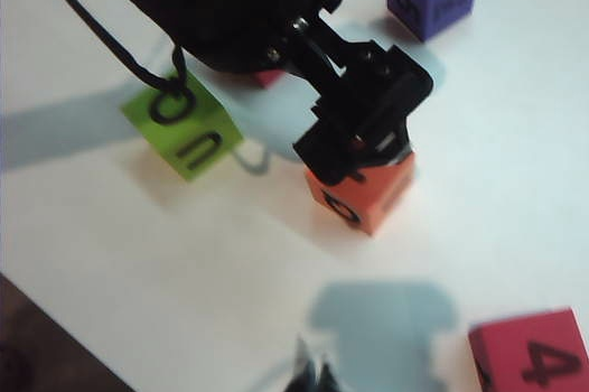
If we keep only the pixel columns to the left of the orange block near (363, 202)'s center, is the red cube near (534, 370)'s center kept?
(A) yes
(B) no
B
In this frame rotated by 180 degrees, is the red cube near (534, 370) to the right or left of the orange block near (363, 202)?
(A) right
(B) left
B
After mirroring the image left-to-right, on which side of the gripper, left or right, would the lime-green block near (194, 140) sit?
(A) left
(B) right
B
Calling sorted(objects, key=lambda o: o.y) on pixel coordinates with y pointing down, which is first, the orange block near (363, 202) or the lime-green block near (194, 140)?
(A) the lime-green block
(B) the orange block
A
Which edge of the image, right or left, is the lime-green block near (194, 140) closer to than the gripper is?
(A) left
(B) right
A
